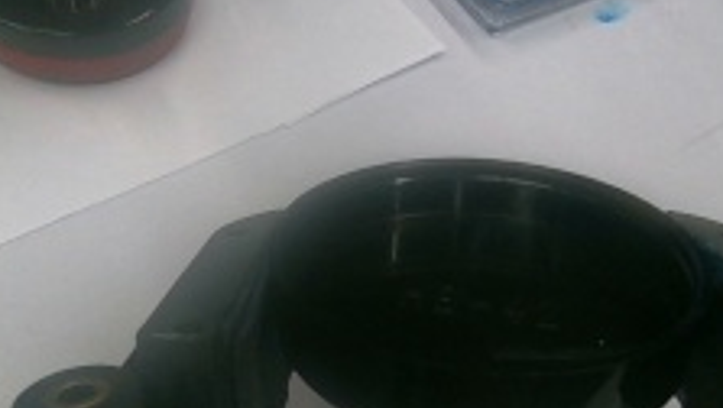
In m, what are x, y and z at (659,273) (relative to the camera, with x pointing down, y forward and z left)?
(0.009, 0.085, -0.037)

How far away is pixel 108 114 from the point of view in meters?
0.16

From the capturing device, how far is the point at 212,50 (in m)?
0.17

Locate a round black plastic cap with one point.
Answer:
(484,302)

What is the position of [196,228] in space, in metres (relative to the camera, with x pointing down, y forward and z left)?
(0.005, 0.147, 0.033)

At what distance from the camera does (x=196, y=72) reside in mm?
170

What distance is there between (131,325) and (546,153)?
10.1cm

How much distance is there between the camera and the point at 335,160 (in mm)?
161

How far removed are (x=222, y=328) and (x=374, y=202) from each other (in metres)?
0.03

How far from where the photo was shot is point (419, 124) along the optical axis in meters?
0.17

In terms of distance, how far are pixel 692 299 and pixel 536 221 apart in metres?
0.02

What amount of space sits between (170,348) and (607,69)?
15.6 cm

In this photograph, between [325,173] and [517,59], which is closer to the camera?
[325,173]

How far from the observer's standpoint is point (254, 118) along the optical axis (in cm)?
16.4

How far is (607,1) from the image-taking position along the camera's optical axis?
0.20m

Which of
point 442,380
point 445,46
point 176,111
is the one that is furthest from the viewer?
point 445,46

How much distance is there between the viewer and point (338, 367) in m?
0.08

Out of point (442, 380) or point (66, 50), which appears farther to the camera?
point (66, 50)
